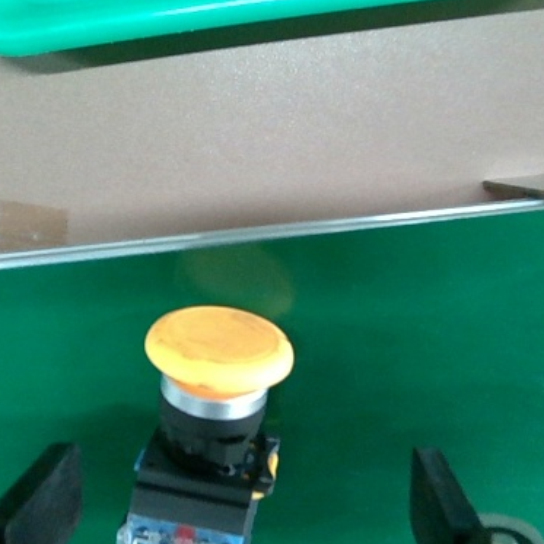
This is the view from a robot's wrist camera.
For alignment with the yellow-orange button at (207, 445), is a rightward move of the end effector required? No
